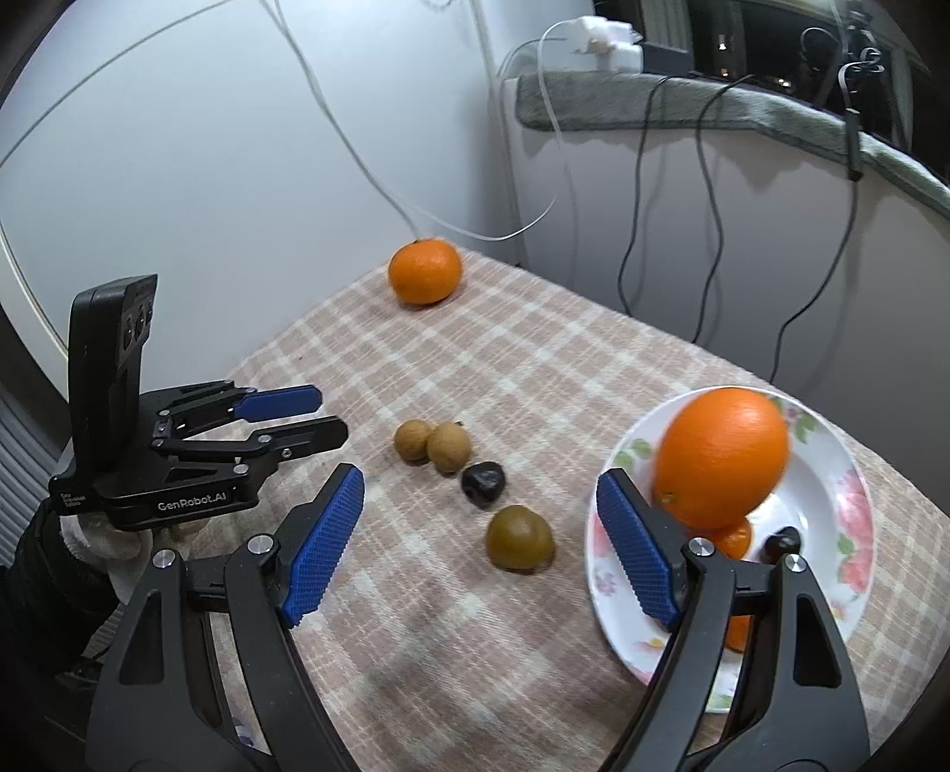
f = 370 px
(1) Suppose someone stood far beyond both objects, looking straight back toward the camera. Which would be farther from them, the brown fruit at pixel <450, 446> or the orange at pixel <423, 269>?
A) the orange B) the brown fruit
Solution: B
(2) Imagine walking toward the camera from a point far beyond both objects along its line of sight. Which would you reach first, the brown fruit at pixel <450, 446> or the orange at pixel <423, 269>?
A) the orange B) the brown fruit
Solution: A
(3) If the picture were flipped upside down, would the brown fruit at pixel <450, 446> be below the orange at pixel <423, 269>?
A) no B) yes
Solution: A
(4) Is it false that the dark fruit at pixel <483, 481> is bigger than the orange at pixel <423, 269> in real life?
A) yes B) no
Solution: A
